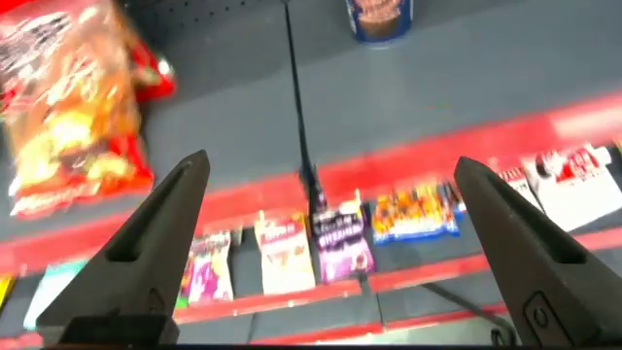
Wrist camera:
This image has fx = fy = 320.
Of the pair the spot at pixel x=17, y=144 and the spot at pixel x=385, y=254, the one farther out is the spot at pixel x=385, y=254.
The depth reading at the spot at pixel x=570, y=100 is 25.0 centimetres.
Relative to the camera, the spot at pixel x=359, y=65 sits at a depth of 33.5 centimetres.
